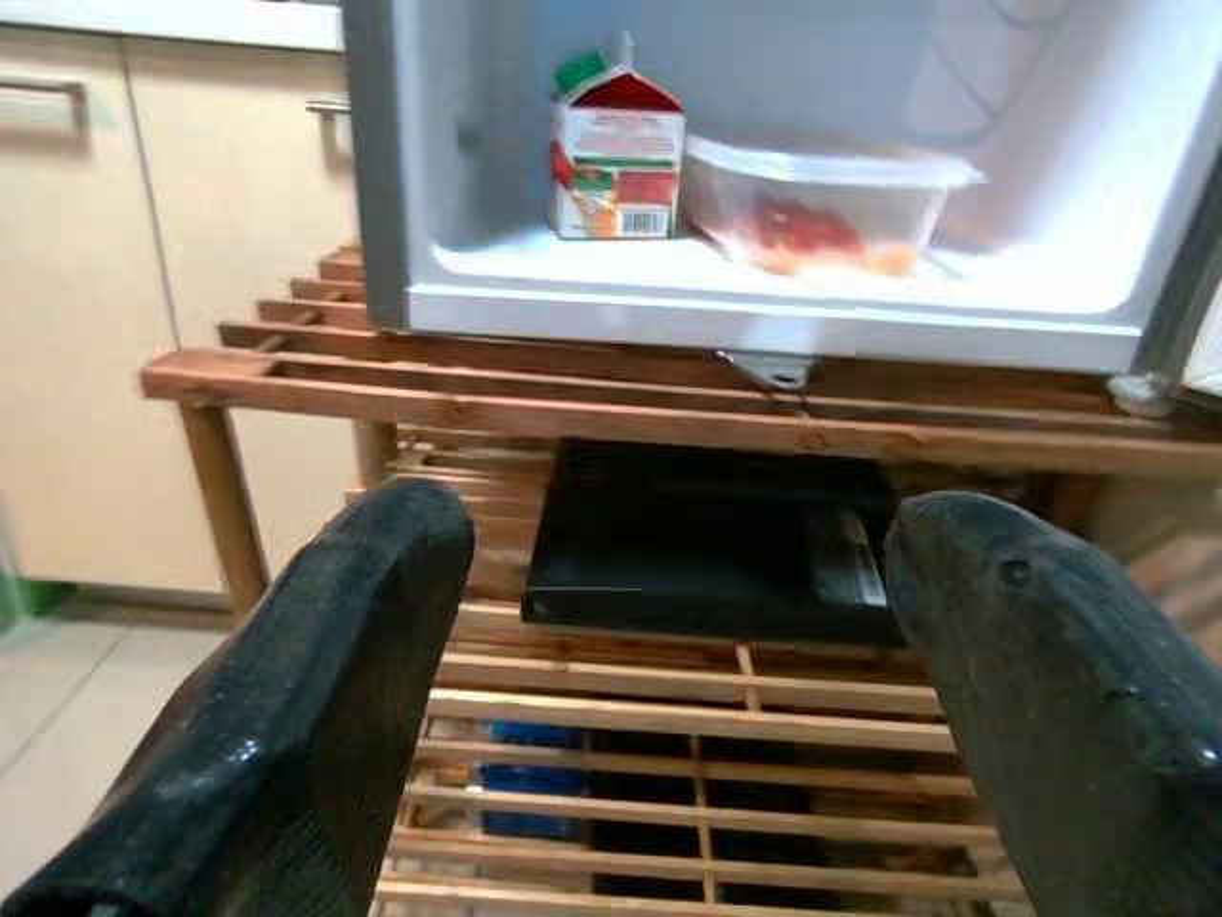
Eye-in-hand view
- What would you say the width of the small carton at (619,163) is in centimetres?
= 7.4
